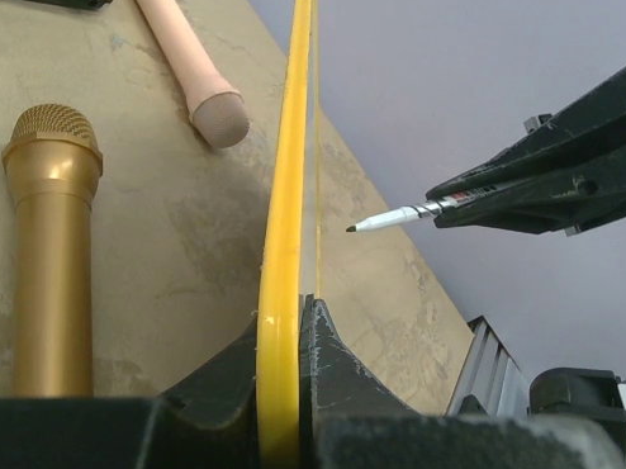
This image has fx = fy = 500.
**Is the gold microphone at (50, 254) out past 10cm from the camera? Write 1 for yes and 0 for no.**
1

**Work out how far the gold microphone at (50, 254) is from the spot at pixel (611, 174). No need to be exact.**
28cm

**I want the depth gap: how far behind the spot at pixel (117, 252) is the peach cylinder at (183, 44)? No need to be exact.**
14cm

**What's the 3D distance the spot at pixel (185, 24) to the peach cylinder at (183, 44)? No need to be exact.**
3cm

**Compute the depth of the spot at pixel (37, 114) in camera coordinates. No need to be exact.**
27cm

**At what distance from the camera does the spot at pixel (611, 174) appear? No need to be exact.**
24cm

